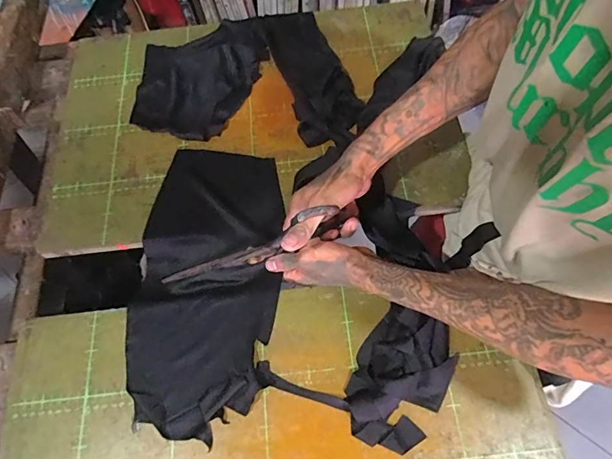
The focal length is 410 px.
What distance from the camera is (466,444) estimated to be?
436 millimetres

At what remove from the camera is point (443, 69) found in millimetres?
442

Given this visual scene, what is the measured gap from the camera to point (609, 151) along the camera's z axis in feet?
0.75

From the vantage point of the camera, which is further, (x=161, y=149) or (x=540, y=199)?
(x=161, y=149)

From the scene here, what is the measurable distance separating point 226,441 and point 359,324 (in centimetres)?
19.3

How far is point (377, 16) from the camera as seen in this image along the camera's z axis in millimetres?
682

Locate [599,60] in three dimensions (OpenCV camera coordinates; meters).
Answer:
(0.169, -0.097, 0.233)

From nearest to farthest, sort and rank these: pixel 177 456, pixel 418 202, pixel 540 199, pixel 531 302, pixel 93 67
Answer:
pixel 540 199
pixel 531 302
pixel 177 456
pixel 418 202
pixel 93 67

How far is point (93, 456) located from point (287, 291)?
272 millimetres

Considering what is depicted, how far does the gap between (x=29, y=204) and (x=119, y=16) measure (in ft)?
3.84

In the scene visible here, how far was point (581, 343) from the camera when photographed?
312mm

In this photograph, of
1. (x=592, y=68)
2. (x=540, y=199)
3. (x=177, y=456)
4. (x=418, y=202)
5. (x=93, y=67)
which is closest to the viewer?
(x=592, y=68)

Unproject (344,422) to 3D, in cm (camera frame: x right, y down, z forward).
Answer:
(4.2, 20.8, 44.9)

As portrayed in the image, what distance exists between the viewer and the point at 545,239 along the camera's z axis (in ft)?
1.14

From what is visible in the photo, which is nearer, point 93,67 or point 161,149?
point 161,149

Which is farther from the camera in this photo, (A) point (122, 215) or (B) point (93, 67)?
(B) point (93, 67)

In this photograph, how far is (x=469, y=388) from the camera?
1.495 feet

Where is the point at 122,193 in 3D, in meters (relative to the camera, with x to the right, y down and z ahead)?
(-0.257, -0.051, 0.581)

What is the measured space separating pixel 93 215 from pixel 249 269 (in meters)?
0.23

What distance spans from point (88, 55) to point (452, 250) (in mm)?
676

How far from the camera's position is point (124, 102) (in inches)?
25.37

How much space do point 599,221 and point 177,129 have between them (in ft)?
1.76

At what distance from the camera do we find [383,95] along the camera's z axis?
1.993ft
